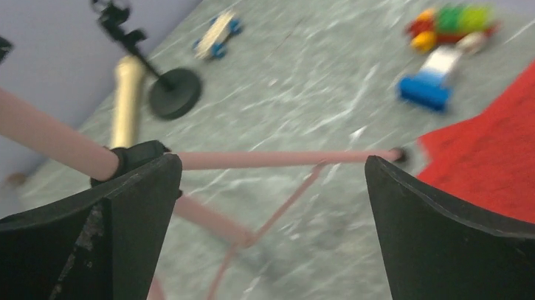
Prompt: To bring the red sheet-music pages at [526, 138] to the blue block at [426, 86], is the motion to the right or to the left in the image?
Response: left

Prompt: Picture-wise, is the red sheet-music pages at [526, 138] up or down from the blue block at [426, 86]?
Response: down

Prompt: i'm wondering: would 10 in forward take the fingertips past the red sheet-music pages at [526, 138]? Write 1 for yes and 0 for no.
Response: 1

